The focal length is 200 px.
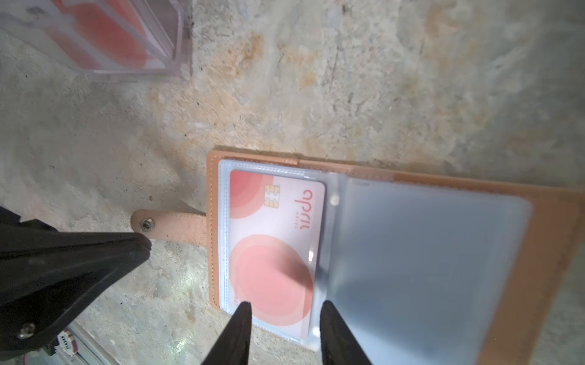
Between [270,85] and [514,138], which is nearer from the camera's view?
[514,138]

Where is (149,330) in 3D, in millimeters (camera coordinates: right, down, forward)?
(-128, 122, 196)

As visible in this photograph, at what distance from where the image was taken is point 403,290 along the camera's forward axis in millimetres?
98

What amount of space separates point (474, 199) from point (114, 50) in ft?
0.639

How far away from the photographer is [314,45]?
0.097 m

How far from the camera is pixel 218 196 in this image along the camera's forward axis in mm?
131

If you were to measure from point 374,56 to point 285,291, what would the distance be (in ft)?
0.394

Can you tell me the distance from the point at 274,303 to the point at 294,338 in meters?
0.023

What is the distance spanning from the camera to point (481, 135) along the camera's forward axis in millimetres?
80

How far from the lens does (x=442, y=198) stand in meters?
0.087

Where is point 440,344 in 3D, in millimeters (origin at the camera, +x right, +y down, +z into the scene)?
(74, 67, 97)

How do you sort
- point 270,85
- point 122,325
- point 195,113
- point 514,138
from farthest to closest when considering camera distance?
1. point 122,325
2. point 195,113
3. point 270,85
4. point 514,138

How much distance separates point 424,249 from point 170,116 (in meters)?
0.164

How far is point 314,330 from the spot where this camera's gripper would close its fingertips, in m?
0.039

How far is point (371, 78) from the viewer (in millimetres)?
90

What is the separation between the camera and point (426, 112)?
0.279 feet

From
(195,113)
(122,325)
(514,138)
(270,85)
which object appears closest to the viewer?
(514,138)

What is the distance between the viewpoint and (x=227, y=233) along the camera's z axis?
0.430 feet

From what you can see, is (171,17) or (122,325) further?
(122,325)

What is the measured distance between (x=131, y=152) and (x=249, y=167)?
0.108 m

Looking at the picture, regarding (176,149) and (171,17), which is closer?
(171,17)

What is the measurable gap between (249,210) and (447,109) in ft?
0.339

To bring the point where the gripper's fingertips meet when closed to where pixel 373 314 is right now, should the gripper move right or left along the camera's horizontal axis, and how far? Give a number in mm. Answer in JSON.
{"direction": "right", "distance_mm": 46}

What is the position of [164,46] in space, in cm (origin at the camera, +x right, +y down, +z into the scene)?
(-6.4, -7.4, 11.1)

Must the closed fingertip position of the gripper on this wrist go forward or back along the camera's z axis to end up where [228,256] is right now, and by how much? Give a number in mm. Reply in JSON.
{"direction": "forward", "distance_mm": 38}

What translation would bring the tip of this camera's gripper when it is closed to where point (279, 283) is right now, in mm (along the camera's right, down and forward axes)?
(-3, -1, 26)

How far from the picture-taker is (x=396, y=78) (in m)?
0.087
